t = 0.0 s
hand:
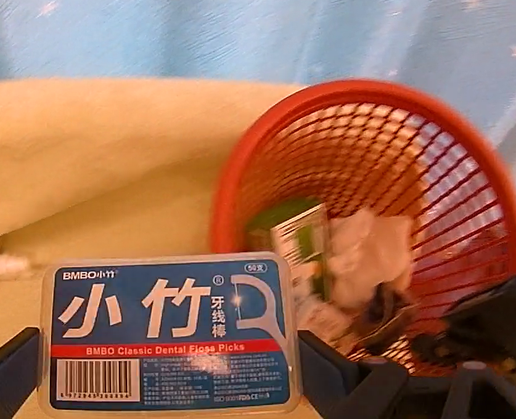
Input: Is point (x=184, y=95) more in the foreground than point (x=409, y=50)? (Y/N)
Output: Y
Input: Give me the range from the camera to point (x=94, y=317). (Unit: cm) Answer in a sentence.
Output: From where the picture was taken, point (x=94, y=317) is about 11.5 centimeters away.
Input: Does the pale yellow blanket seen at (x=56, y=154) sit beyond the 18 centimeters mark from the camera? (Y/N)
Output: Y
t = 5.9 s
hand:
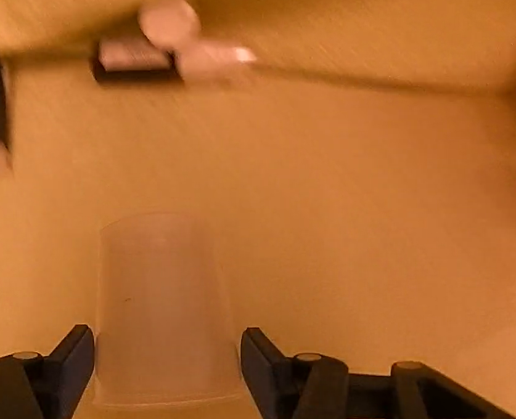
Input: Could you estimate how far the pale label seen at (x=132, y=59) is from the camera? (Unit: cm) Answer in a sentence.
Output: The distance from the camera to the pale label seen at (x=132, y=59) is 20.6 centimeters.
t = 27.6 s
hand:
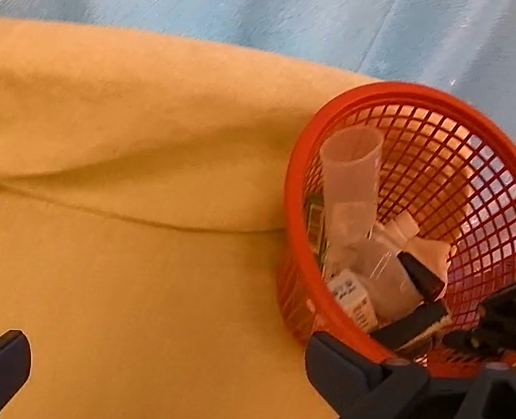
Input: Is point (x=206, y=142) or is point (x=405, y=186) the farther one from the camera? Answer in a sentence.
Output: Seen from the camera, of point (x=206, y=142) and point (x=405, y=186) the further one is point (x=405, y=186).
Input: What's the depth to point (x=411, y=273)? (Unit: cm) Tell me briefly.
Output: The z-distance from the camera to point (x=411, y=273) is 33.9 centimeters.
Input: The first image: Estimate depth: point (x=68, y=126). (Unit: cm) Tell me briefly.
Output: The camera depth at point (x=68, y=126) is 27.3 centimeters.
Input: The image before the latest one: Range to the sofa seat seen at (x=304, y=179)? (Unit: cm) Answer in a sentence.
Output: The range from the camera to the sofa seat seen at (x=304, y=179) is 20.4 centimeters.
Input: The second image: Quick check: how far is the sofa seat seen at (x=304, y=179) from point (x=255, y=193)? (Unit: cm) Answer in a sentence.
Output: The sofa seat seen at (x=304, y=179) and point (x=255, y=193) sit about 2.4 centimeters from each other.
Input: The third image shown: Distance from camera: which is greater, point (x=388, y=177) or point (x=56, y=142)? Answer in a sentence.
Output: Between point (x=388, y=177) and point (x=56, y=142), the more distant from the lens is point (x=388, y=177).
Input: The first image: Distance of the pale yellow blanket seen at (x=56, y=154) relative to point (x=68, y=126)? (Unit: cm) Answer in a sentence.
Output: Going straight from point (x=68, y=126) to the pale yellow blanket seen at (x=56, y=154) covers 2.1 centimeters.
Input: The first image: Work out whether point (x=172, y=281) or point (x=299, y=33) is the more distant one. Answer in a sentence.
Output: Of point (x=172, y=281) and point (x=299, y=33), the more remote from the camera is point (x=299, y=33).
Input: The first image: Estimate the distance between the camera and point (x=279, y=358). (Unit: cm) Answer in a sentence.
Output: Seen from the camera, point (x=279, y=358) lies at a depth of 11.6 centimeters.
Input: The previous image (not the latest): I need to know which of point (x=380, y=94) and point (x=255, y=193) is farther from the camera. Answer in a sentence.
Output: Between point (x=380, y=94) and point (x=255, y=193), the greater distance from the camera belongs to point (x=380, y=94).
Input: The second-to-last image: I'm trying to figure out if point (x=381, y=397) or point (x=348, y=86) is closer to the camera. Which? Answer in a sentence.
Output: Of point (x=381, y=397) and point (x=348, y=86), the lower depth value goes to point (x=381, y=397).
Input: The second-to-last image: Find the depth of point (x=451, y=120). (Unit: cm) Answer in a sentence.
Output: Relative to the camera, point (x=451, y=120) sits at a depth of 23.6 centimeters.
